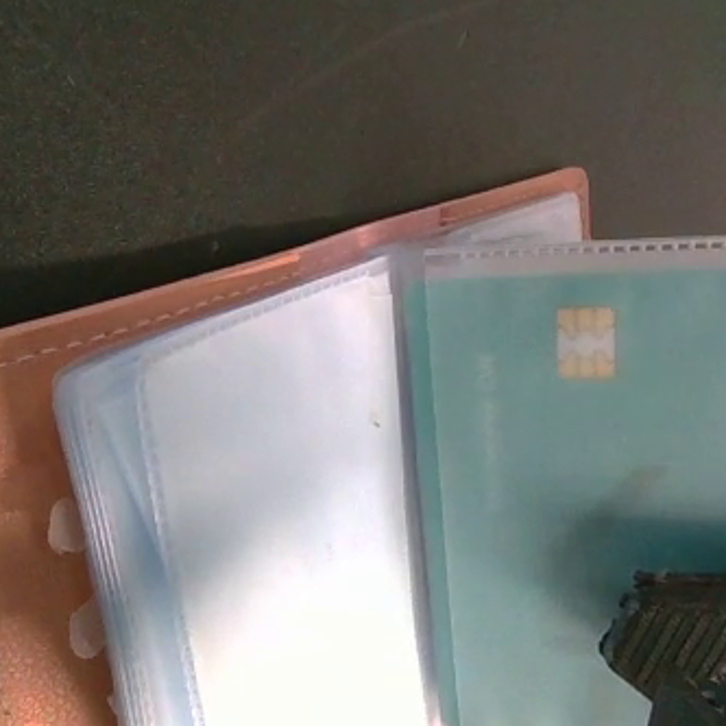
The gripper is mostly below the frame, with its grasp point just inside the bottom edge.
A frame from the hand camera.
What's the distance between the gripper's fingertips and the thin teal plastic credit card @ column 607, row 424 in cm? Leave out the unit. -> 6.4
